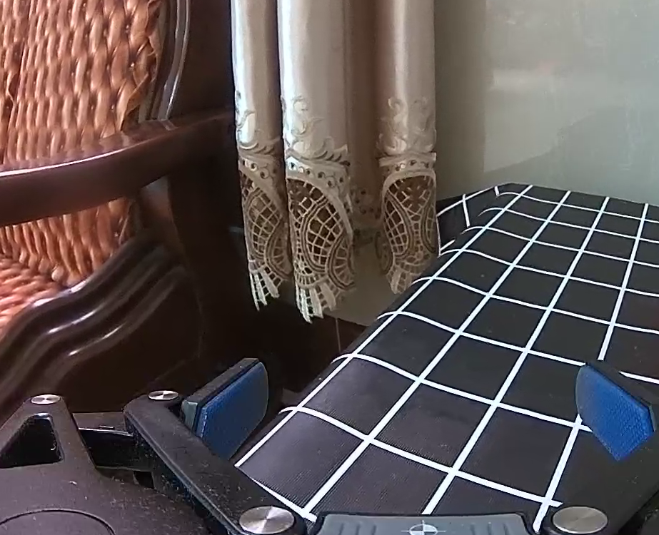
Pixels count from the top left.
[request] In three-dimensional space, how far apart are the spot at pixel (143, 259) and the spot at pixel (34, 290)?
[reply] 0.268 metres
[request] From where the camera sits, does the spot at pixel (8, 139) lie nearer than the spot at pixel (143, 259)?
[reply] Nope
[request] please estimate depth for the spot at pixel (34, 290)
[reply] 0.754 metres
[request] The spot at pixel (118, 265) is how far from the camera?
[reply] 0.616 metres
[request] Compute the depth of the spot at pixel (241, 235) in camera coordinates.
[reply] 0.681 metres
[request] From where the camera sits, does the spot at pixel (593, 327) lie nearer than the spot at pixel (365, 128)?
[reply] Yep
